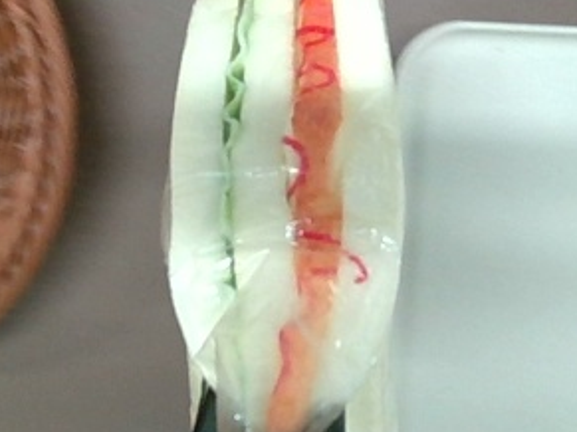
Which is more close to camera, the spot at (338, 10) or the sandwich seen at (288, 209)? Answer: the sandwich seen at (288, 209)
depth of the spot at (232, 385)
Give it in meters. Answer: 0.136 meters
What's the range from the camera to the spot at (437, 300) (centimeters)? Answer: 41.0 centimeters
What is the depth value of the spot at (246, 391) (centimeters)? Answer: 13.5 centimeters
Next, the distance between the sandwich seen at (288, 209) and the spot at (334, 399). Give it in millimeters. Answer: 36 millimeters
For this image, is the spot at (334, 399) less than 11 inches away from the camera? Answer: yep
